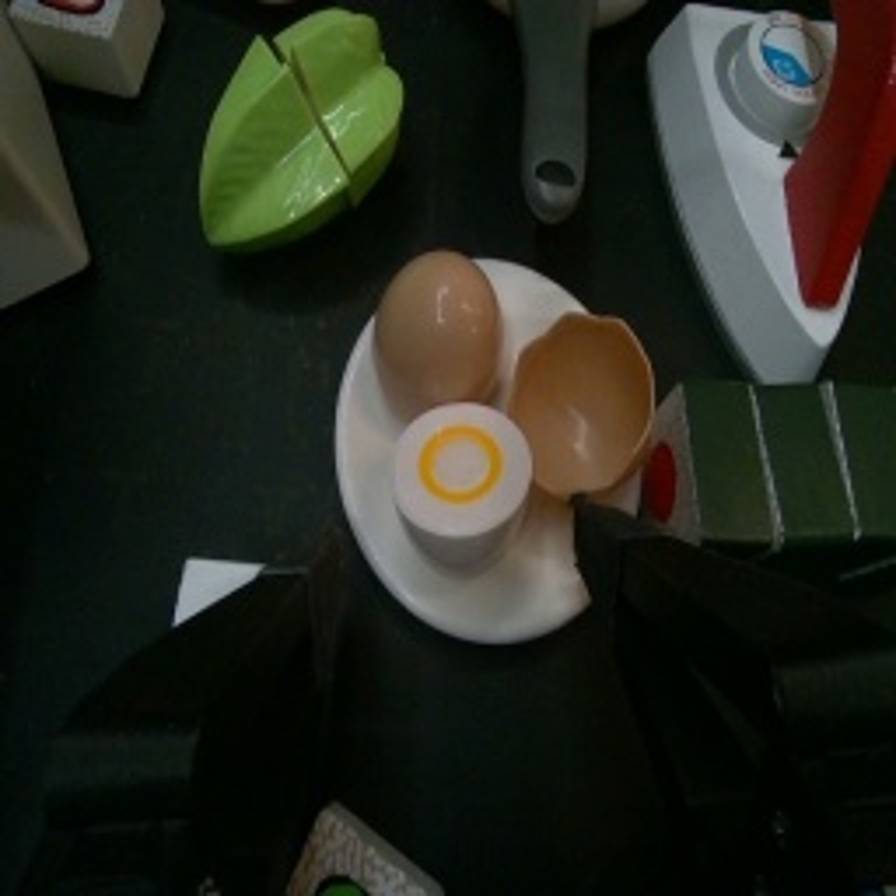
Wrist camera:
Looking at the white plate @ <393, 579> and the white-and-red toy iron @ <754, 106>, what sits nearer the lens is the white plate.
The distance from the camera to the grey handle @ <544, 141> is 18cm.
The estimated width of the whole brown egg @ <435, 323> is 4cm.
